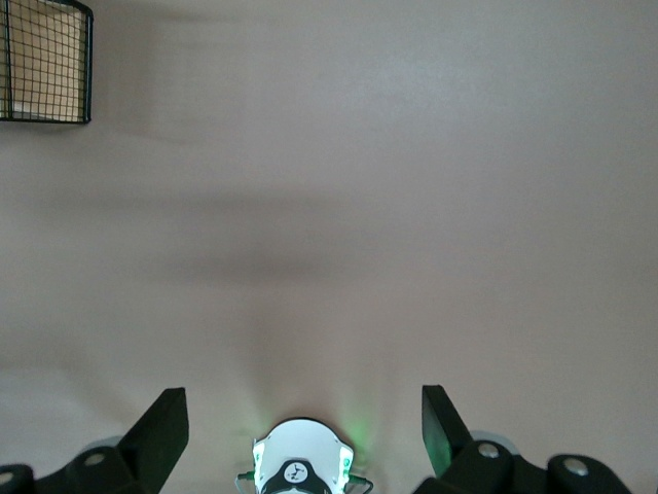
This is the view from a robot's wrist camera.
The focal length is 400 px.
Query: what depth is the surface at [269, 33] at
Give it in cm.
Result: Approx. 55.4 cm
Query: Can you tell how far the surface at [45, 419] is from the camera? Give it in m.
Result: Approx. 0.764 m
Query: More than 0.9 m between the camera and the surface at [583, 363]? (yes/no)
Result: No
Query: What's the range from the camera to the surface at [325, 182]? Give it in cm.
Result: Approx. 60.8 cm
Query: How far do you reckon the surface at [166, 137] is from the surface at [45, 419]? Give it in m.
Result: Approx. 0.607 m
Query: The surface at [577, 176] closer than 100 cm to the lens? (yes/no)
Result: Yes
